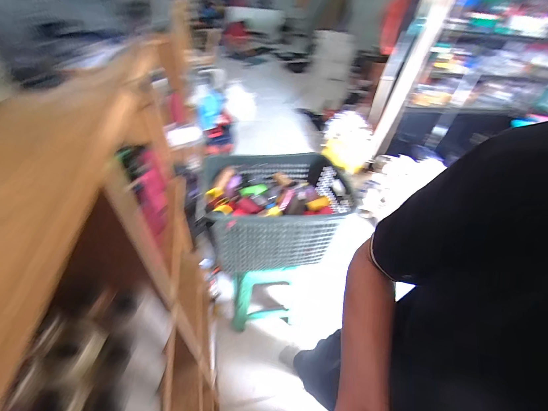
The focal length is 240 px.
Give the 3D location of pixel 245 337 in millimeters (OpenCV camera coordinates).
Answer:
(-165, 752, 1370)

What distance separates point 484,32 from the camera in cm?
176.5

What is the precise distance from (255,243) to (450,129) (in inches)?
90.48

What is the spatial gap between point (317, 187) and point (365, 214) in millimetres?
933

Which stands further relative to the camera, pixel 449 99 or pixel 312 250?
pixel 449 99

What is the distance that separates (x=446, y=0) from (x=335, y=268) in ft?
6.129

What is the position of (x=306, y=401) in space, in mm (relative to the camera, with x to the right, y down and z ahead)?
(145, 874, 1072)

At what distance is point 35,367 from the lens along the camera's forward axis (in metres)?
0.228

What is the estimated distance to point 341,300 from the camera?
5.308ft

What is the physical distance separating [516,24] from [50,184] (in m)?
2.858

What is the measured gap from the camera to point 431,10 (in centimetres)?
149.1

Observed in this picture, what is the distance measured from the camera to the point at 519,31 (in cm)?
181.5

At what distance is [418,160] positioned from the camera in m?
2.014

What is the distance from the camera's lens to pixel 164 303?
35.0 cm

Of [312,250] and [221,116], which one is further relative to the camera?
[221,116]

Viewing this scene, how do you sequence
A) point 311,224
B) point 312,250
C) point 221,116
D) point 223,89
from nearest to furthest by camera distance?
point 311,224
point 312,250
point 221,116
point 223,89

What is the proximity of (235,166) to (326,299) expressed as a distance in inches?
41.80

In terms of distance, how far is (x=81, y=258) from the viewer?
0.937ft

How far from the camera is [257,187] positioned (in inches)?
37.97

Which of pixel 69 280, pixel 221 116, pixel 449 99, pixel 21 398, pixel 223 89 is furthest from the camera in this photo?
pixel 223 89

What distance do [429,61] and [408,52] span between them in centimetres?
23.5

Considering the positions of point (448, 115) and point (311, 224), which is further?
point (448, 115)

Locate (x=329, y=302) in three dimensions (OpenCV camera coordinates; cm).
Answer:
(35.4, 62.1, 154.5)
